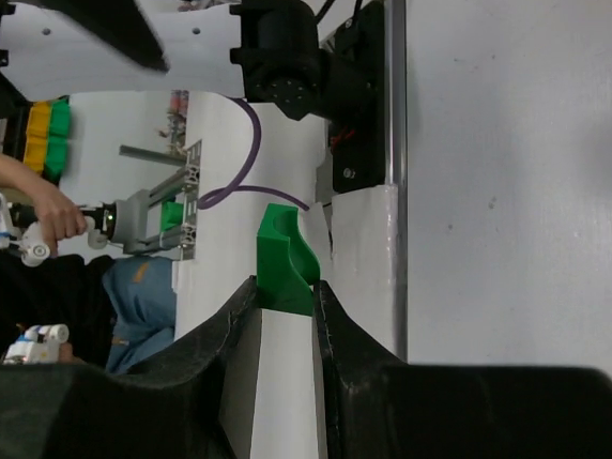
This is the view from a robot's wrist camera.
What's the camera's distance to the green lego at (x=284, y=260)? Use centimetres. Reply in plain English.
The estimated depth of the green lego at (x=284, y=260) from the camera is 12.5cm.

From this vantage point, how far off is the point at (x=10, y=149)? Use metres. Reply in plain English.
The distance from the camera to the point at (x=10, y=149) is 1.912m.

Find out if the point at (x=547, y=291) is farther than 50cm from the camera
nope

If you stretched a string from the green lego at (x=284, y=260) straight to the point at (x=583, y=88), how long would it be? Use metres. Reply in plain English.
Straight-line distance, the green lego at (x=284, y=260) to the point at (x=583, y=88): 0.263m.

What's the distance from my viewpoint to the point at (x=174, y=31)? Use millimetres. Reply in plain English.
Relative to the camera, the point at (x=174, y=31) sits at a depth of 336mm.

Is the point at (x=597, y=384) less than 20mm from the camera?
nope

